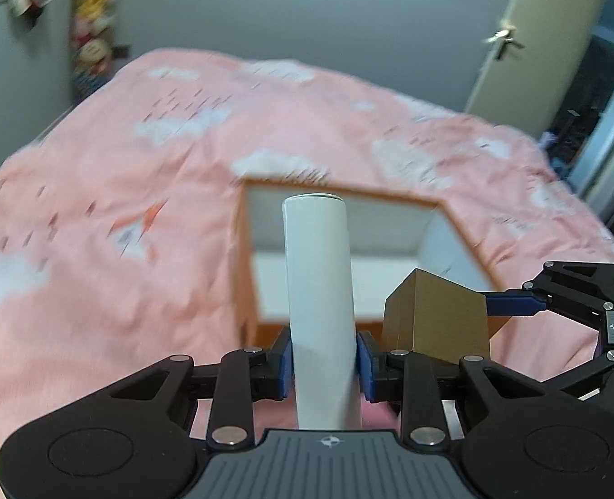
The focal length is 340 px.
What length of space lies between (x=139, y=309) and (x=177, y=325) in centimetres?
4.2

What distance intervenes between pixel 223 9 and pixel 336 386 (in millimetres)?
1861

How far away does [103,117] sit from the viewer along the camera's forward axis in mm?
551

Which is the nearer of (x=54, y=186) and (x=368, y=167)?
(x=54, y=186)

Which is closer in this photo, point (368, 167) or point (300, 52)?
point (368, 167)

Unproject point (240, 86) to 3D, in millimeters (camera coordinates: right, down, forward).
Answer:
(-176, -416, 777)

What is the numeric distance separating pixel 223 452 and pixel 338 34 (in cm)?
184.5

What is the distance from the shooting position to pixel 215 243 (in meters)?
0.41

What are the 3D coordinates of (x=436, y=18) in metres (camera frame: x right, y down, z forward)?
(0.655, -1.225, 1.363)

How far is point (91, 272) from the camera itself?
305 millimetres

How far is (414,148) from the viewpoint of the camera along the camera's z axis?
67.2cm

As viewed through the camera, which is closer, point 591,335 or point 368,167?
point 591,335

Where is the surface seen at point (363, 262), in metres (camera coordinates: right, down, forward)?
(0.077, 0.018, 0.453)

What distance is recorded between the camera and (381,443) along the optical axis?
5.7 cm

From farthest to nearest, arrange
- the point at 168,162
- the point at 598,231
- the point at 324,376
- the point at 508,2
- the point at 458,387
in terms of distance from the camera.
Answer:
the point at 508,2 → the point at 598,231 → the point at 168,162 → the point at 324,376 → the point at 458,387

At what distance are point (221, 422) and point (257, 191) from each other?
318mm

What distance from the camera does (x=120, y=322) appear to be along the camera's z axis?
27.6 centimetres

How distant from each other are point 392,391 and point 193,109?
0.69m

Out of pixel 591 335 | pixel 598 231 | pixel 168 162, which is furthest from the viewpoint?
pixel 598 231

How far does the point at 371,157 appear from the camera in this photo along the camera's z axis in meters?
0.58

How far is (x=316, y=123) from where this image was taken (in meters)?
0.58

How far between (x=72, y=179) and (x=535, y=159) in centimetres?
126.2

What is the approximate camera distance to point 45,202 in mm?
351
